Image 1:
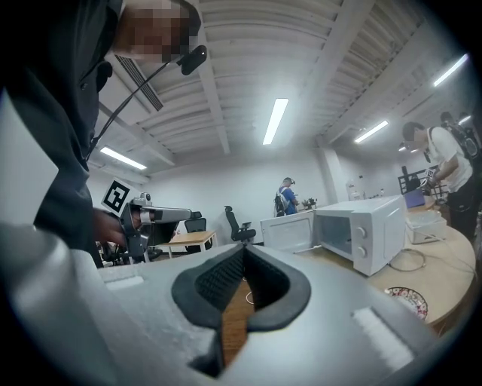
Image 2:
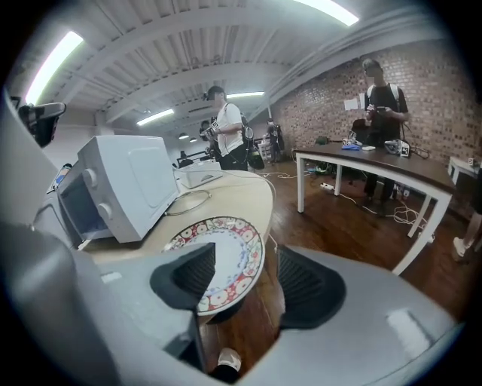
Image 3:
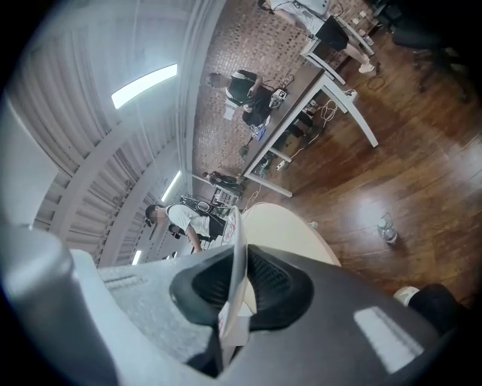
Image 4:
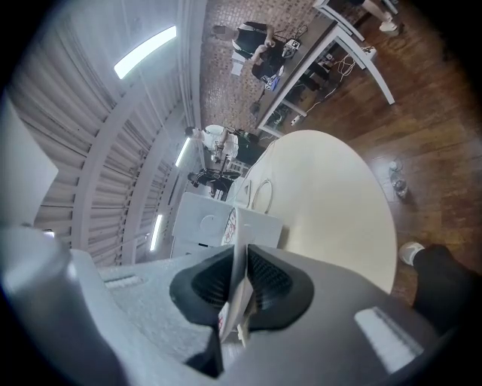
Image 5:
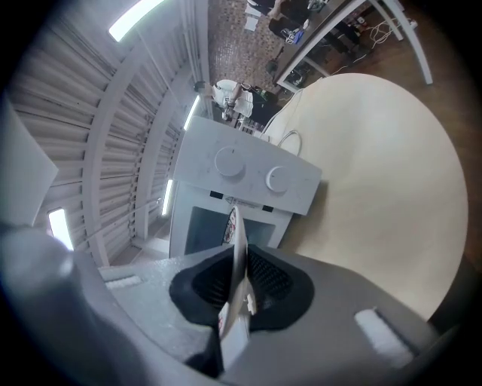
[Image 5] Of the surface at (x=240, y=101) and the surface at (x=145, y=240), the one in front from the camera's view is the surface at (x=240, y=101).
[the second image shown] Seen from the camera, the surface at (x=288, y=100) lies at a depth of 2.8 metres.
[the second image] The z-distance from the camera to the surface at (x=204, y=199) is 0.4 metres.
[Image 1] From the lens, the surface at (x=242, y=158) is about 3.0 metres away.
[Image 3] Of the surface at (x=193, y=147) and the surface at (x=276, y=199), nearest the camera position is the surface at (x=276, y=199).
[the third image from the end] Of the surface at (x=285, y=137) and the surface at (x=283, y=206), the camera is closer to the surface at (x=283, y=206).
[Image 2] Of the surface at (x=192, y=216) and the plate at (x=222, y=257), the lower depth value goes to the plate at (x=222, y=257).
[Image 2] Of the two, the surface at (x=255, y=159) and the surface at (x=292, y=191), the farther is the surface at (x=292, y=191).
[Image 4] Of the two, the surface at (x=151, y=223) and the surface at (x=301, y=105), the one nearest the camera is the surface at (x=301, y=105).
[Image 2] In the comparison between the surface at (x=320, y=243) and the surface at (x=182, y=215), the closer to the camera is the surface at (x=182, y=215).
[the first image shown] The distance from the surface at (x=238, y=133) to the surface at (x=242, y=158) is 0.7 metres.
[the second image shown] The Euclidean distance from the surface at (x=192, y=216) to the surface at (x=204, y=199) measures 0.1 metres.
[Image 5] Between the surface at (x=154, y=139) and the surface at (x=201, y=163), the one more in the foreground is the surface at (x=201, y=163).
